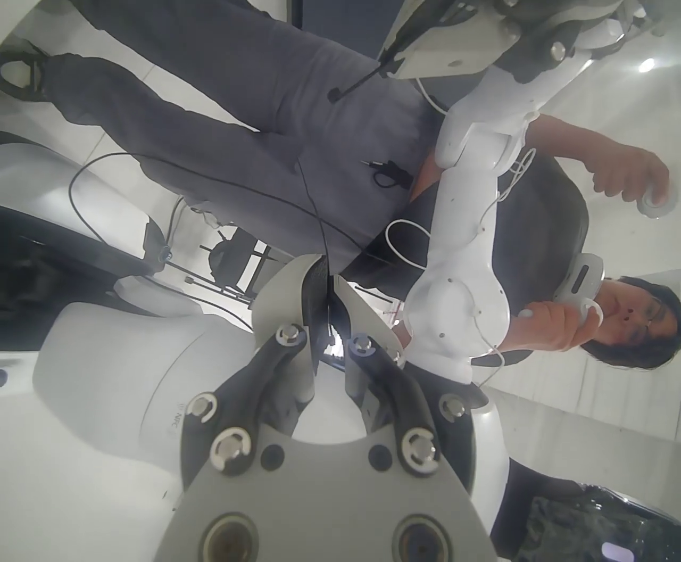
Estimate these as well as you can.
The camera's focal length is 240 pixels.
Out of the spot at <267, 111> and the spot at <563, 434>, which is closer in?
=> spot at <267, 111>
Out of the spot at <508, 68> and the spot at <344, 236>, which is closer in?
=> spot at <508, 68>
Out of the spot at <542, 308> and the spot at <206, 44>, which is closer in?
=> spot at <542, 308>
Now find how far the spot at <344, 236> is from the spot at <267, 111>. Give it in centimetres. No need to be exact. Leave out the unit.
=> 29
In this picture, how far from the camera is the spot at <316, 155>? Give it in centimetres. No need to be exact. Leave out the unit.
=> 43
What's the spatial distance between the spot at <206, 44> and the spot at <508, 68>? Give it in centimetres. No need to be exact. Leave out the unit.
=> 56
